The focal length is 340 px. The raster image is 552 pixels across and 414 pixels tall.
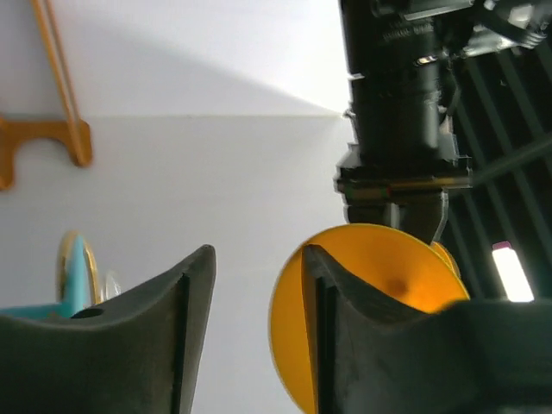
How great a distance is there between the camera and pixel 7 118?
65.4 centimetres

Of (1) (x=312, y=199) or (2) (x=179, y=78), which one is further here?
(1) (x=312, y=199)

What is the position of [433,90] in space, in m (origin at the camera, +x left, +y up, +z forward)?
(-0.097, 0.074, 0.209)

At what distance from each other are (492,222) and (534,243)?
0.750ft

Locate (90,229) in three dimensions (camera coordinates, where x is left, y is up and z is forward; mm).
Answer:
(366, -39, 663)

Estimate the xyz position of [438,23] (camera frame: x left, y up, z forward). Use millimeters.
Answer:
(-99, 114, 205)

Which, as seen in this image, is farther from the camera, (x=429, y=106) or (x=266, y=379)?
(x=266, y=379)

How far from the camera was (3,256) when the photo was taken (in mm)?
597

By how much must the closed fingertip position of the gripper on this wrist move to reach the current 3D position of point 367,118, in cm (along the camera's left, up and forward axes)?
(-6.7, 7.6, 7.1)

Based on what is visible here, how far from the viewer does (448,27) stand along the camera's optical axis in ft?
0.67

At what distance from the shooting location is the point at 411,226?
0.21m

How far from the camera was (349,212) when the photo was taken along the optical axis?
229mm

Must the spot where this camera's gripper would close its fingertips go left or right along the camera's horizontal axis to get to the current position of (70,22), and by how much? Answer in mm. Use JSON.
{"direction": "left", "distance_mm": 309}

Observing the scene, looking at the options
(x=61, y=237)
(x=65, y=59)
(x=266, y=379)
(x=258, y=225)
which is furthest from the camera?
(x=258, y=225)

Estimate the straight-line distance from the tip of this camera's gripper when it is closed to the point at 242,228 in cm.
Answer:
62.7

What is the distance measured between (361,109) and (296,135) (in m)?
0.69

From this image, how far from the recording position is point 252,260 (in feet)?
2.49

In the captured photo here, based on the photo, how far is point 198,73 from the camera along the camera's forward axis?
681mm

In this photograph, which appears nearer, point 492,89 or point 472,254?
point 492,89

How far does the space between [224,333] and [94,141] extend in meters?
0.49

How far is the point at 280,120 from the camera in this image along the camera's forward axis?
0.89 meters

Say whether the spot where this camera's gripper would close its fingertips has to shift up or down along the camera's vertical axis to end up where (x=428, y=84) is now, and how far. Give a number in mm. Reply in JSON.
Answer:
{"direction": "up", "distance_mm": 93}

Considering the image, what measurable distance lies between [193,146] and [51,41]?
0.34 meters

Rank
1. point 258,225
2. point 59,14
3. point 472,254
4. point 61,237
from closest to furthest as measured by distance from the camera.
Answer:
point 59,14 < point 61,237 < point 258,225 < point 472,254

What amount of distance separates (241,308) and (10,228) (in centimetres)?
46.1

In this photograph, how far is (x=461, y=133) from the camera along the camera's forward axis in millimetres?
1845

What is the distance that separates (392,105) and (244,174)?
2.034 feet
